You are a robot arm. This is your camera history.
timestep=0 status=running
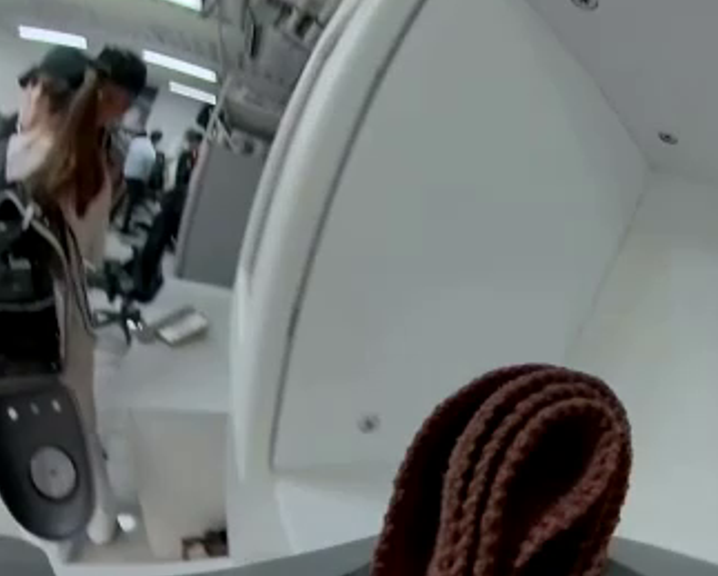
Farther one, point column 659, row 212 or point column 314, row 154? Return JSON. {"estimate": "point column 659, row 212"}
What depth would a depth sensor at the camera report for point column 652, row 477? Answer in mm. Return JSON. {"estimate_mm": 160}
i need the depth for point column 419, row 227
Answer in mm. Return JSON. {"estimate_mm": 186}
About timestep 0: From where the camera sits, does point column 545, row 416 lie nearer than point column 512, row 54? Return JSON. {"estimate": true}
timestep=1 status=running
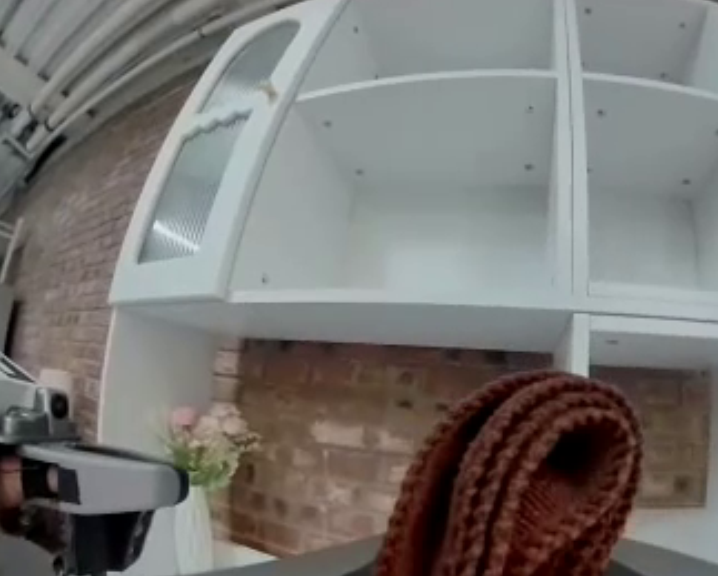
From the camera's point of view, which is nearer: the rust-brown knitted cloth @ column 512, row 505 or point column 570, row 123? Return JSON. {"estimate": "rust-brown knitted cloth @ column 512, row 505"}
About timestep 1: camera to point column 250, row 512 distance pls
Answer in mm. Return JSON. {"estimate_mm": 702}
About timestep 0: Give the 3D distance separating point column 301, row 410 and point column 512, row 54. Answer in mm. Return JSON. {"estimate_mm": 235}
